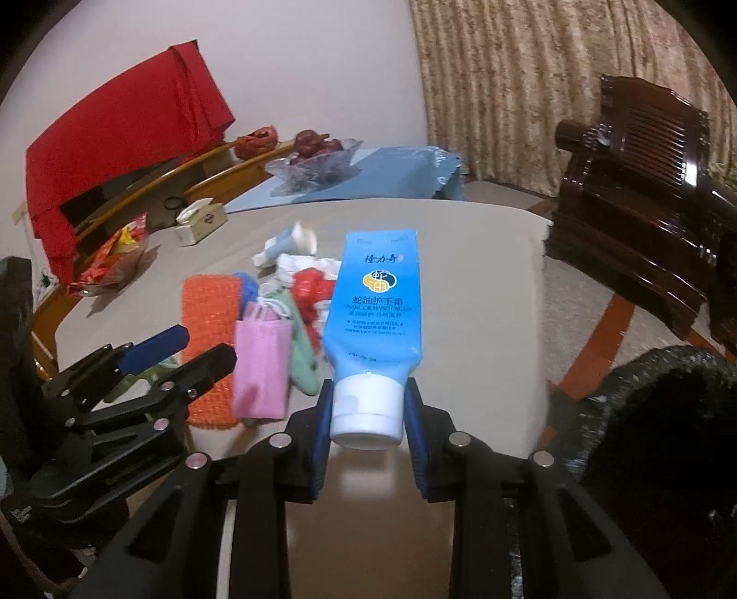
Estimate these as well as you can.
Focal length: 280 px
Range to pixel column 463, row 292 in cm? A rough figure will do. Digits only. 27
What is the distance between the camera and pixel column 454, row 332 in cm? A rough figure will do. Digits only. 23
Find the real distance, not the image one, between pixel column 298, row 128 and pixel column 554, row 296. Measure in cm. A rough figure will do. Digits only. 175
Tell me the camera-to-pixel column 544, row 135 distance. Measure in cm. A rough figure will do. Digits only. 138
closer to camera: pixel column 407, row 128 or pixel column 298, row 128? pixel column 298, row 128
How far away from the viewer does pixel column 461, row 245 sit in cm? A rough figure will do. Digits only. 34
